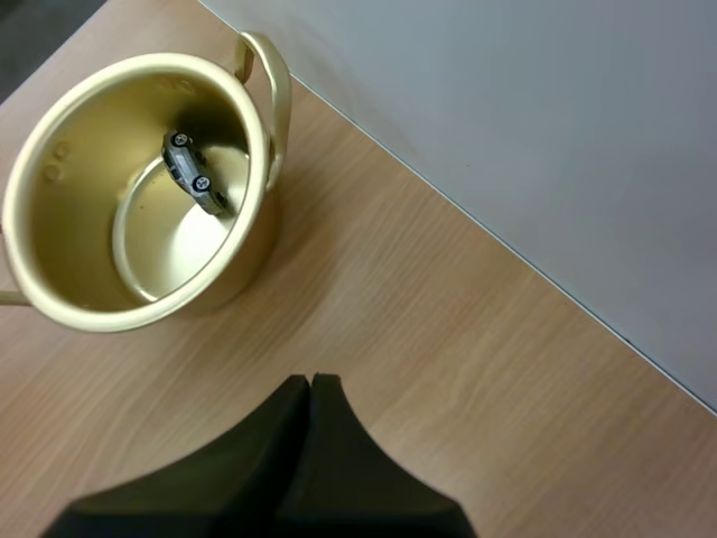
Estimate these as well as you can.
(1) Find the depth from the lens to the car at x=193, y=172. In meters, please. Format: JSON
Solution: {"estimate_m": 0.281}
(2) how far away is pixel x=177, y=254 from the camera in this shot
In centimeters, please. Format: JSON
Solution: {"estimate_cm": 29.8}
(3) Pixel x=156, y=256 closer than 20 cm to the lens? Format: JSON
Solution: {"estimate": false}
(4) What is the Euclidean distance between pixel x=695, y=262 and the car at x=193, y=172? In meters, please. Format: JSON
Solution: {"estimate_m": 0.266}
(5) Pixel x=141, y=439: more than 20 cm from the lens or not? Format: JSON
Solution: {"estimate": true}
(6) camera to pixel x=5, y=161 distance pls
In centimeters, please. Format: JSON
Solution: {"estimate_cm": 36.3}
